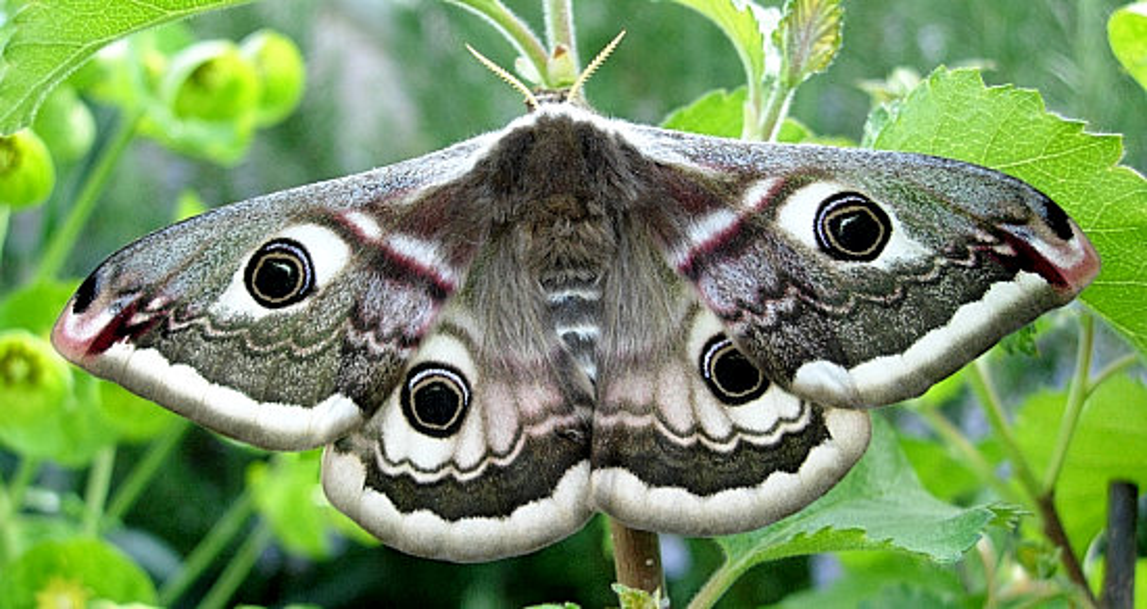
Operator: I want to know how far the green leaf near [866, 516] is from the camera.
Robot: ~5.9 in.
